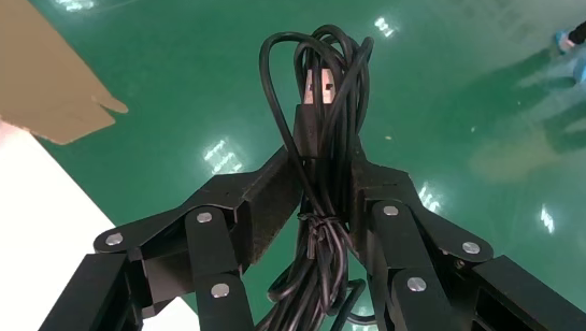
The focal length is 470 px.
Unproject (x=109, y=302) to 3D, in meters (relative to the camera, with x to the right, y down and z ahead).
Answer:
(-0.034, 0.025, 0.087)

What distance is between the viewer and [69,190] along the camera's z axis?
0.45 metres

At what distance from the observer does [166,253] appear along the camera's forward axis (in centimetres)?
10.6

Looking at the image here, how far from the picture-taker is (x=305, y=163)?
0.476ft

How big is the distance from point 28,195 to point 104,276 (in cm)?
39.0

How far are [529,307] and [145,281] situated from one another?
7.7cm

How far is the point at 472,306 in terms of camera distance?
96 mm

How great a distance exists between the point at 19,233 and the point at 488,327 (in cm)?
41.8

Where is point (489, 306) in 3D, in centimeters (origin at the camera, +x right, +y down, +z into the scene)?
(3.8, 2.7, 9.2)

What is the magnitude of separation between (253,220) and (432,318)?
0.06 m

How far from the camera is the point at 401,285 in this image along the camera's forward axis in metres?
0.09

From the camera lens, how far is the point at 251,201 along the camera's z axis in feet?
0.39

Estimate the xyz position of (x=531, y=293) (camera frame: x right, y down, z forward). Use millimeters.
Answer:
(44, 24, 87)

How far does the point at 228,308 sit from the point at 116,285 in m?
0.03

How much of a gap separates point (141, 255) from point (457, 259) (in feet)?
0.22

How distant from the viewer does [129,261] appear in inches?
3.93

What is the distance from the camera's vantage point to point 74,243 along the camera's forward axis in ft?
1.42

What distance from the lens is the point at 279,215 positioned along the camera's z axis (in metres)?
0.14
